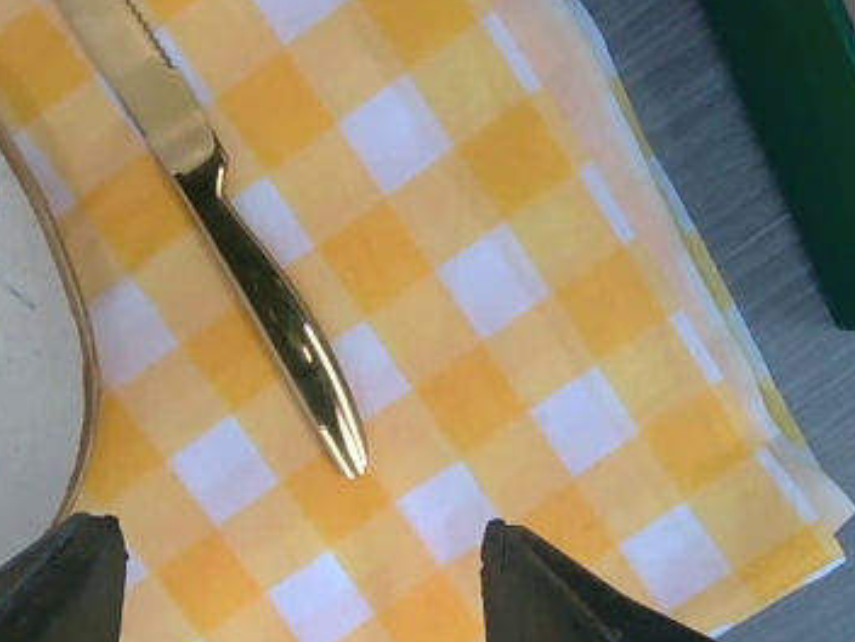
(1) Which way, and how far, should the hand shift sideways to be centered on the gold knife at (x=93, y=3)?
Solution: left by 0.061 meters
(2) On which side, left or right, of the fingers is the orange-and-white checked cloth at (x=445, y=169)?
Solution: right
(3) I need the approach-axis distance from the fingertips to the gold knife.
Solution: 0.188 meters
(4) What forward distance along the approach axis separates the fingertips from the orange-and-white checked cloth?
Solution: 0.157 meters
